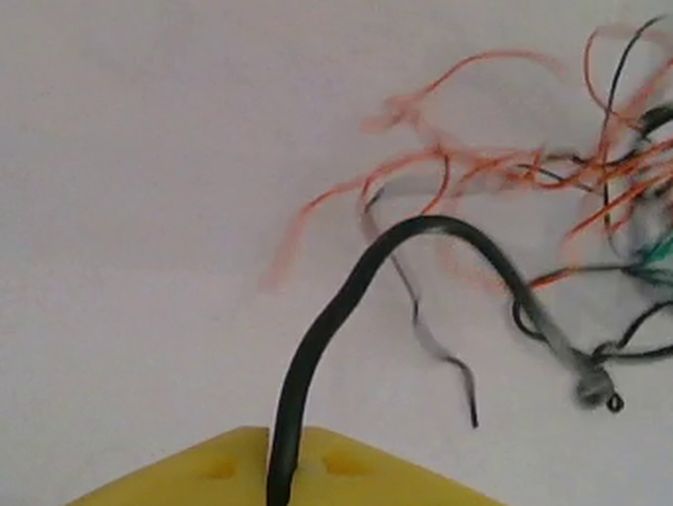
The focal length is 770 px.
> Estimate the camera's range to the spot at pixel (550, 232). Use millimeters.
It's 345 mm away.
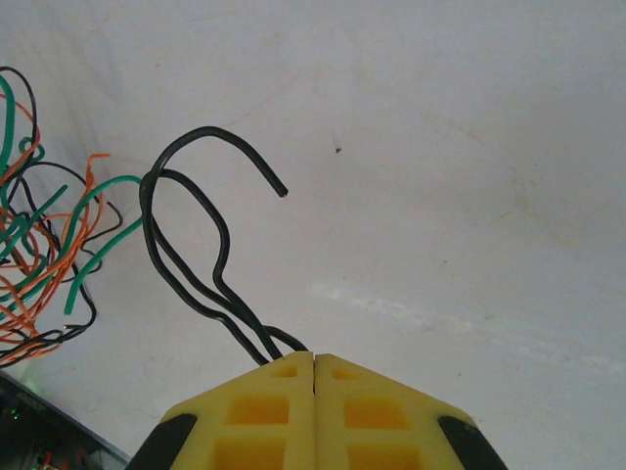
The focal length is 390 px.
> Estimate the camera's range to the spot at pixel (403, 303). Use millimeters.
It's 152 mm away.
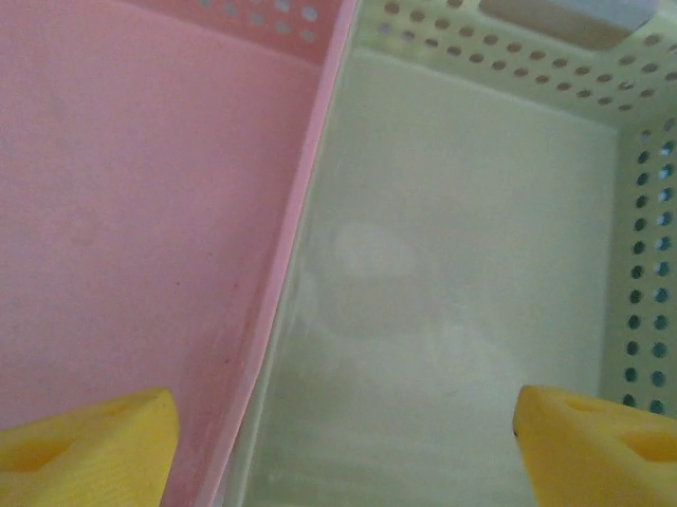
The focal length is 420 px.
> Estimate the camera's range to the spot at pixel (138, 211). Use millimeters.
It's 217 mm away.
